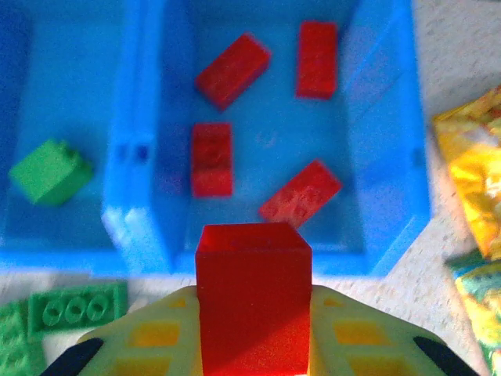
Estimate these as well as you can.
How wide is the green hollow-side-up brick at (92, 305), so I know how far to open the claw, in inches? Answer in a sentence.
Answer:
The real-world width of the green hollow-side-up brick at (92, 305) is close to 1.2 inches.
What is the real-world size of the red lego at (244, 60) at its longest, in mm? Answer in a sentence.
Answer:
The overall length of the red lego at (244, 60) works out to 64 millimeters.
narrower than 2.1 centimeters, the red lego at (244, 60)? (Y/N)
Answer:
N
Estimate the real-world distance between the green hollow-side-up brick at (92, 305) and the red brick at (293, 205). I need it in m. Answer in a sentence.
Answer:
Taking depth into account, the green hollow-side-up brick at (92, 305) and the red brick at (293, 205) are 0.168 meters apart.
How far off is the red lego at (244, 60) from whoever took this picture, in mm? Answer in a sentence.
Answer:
The red lego at (244, 60) has a depth from the camera of 257 millimeters.
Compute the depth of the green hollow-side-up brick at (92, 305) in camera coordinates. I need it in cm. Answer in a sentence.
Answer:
From the viewpoint of this photo, the green hollow-side-up brick at (92, 305) is 22.5 centimeters away.
